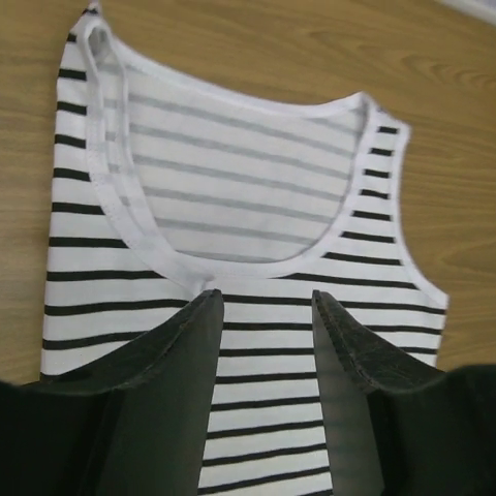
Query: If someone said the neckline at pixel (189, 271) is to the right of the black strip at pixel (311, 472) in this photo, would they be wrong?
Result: yes
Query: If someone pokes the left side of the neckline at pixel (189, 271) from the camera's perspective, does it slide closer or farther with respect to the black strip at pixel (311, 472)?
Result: closer
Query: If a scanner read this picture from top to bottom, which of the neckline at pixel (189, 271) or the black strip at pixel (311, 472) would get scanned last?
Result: the black strip
